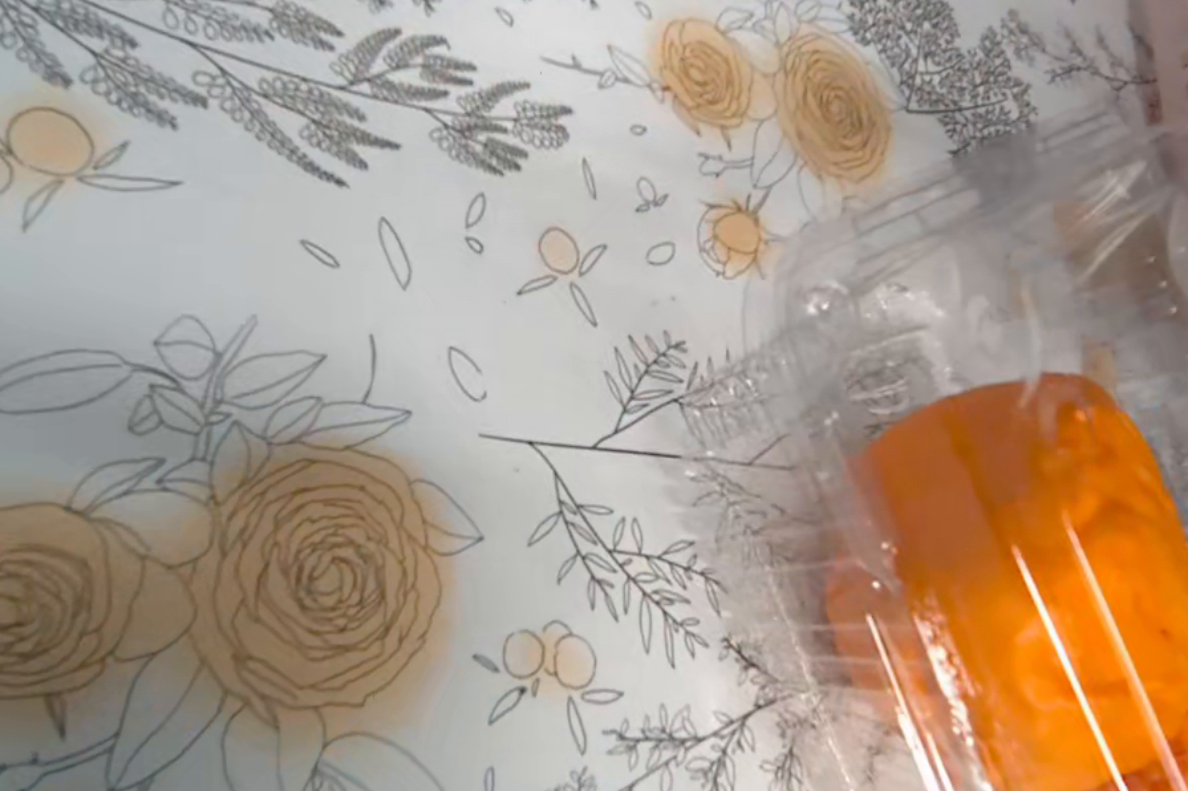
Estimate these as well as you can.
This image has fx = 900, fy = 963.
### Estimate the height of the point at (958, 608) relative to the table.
Its height is 3.8 centimetres.

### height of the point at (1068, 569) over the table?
It's 5.3 centimetres up.

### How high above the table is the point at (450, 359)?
Its height is 0.0 centimetres.

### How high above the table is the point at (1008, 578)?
Its height is 4.6 centimetres.

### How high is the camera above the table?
The camera is at 15.2 centimetres.

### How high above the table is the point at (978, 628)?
It's 4.0 centimetres up.

